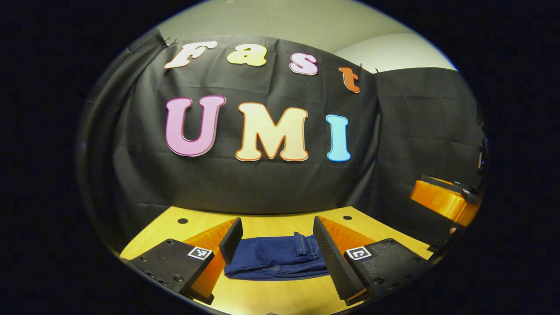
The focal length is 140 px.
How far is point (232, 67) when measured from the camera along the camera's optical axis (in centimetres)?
53.6

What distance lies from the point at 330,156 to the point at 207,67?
858 mm

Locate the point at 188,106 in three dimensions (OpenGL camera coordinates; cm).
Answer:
(-41.0, 27.6, -48.9)

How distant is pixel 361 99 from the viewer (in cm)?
80.7

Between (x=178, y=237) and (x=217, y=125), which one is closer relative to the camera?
(x=178, y=237)

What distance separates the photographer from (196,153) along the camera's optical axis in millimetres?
527

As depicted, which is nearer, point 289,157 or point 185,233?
point 185,233

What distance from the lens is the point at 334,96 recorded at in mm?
721

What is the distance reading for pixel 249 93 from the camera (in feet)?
1.895

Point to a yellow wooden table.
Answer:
(271, 299)

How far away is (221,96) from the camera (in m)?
0.532

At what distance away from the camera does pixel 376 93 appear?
835 millimetres

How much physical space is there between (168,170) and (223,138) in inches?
13.09

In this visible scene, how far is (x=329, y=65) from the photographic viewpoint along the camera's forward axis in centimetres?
70.0

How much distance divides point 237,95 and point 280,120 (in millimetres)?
244

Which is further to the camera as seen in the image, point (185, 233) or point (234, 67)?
point (234, 67)

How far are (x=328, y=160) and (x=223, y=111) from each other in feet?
1.935

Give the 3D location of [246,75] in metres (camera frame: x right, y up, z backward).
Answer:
(-0.166, 0.483, -0.563)
